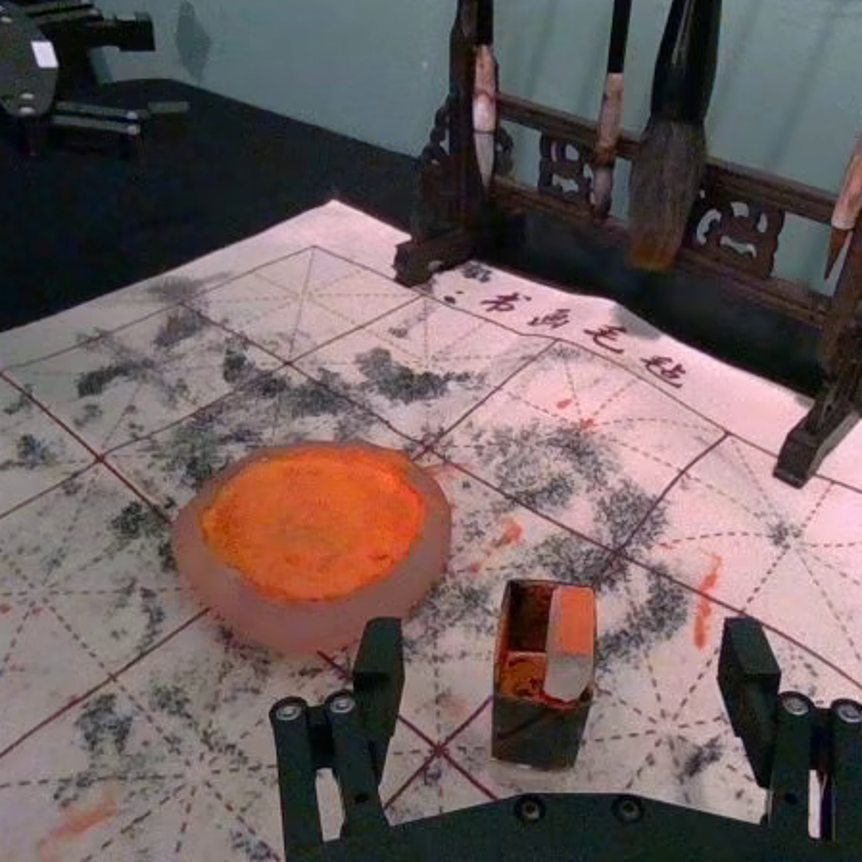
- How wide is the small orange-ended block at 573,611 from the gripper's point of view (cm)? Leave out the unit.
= 1.1
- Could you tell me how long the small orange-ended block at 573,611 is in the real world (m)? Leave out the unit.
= 0.028
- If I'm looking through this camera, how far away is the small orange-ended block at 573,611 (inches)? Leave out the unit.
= 7.2
